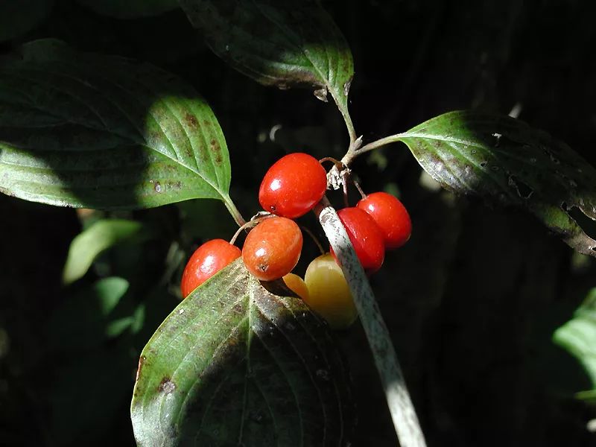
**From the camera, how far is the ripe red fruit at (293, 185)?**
Approx. 17.9 centimeters

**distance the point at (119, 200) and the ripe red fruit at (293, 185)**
Approx. 3.7 centimeters

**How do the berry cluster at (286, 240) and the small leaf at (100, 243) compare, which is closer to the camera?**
The berry cluster

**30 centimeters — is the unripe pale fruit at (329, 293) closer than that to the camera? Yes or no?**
Yes

